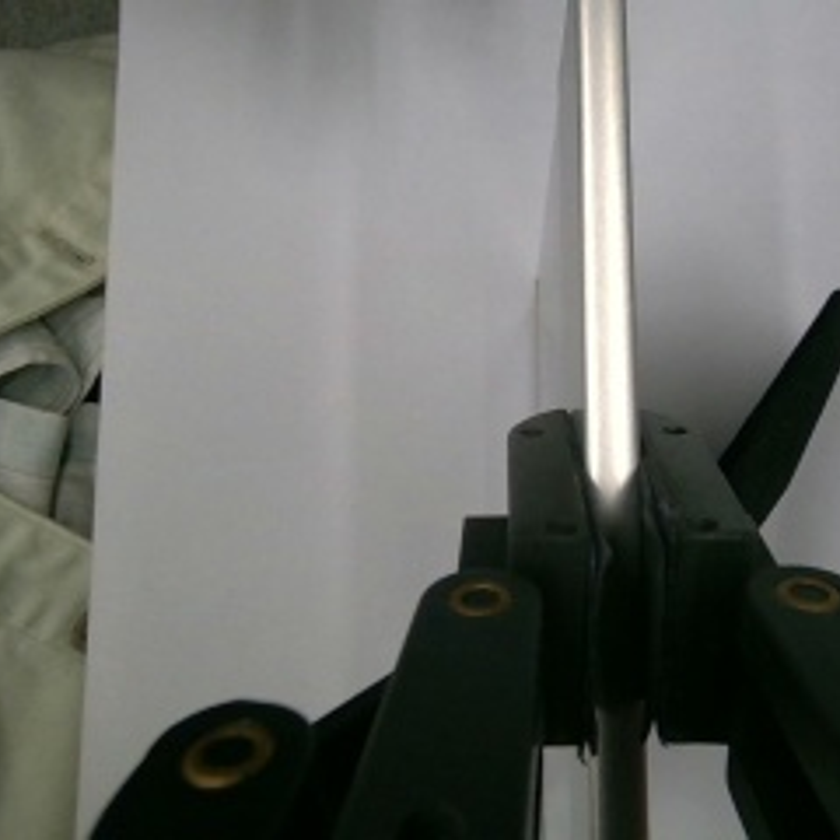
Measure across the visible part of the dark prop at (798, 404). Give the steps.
True size ~ 1.8 cm
Endpoints: (768, 385), (818, 418)
Size in pixels = sqrt((818 - 768)**2 + (418 - 385)**2) = 60 px
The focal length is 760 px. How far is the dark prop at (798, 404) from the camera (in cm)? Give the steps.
Depth = focal length * true size / size in pixels = 760 * 1.8 / 60 = 22.8 cm
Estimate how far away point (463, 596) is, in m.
0.072
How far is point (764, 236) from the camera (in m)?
0.242
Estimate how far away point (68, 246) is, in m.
0.334
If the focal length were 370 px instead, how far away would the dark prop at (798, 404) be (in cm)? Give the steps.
Depth = focal length * true size / size in pixels = 370 * 1.8 / 60 = 11.1 cm
